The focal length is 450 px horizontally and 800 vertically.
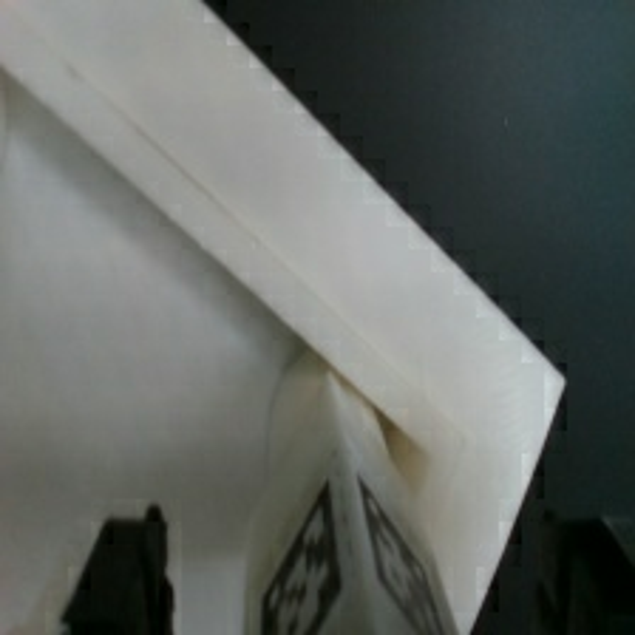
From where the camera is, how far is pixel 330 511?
0.083 m

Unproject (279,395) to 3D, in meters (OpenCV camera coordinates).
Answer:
(-0.013, 0.014, 0.136)

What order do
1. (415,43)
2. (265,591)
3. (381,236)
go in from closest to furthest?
(265,591) → (381,236) → (415,43)

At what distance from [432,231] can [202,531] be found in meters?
0.090

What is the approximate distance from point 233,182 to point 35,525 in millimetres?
93

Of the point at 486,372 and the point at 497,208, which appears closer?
the point at 486,372

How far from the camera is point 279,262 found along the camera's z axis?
4.17 inches

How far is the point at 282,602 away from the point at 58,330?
8.6cm

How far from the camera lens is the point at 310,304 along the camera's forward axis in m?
0.108

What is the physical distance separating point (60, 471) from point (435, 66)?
0.131 metres

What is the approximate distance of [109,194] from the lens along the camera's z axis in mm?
125

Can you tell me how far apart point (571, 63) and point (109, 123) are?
0.128 meters

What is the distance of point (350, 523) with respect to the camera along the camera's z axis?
3.06 inches

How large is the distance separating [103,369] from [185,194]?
0.169 ft

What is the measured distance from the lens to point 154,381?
0.440 ft

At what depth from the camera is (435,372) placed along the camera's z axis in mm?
114

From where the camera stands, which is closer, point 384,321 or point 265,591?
point 265,591

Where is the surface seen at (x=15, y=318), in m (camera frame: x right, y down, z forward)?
(-0.087, 0.001, 0.127)

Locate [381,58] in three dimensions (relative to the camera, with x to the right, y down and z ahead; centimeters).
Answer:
(1.7, -4.1, 12.9)

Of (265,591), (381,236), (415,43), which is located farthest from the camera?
(415,43)

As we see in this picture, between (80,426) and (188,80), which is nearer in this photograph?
(188,80)

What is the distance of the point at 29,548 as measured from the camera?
13.8 centimetres

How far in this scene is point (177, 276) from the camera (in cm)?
13.0
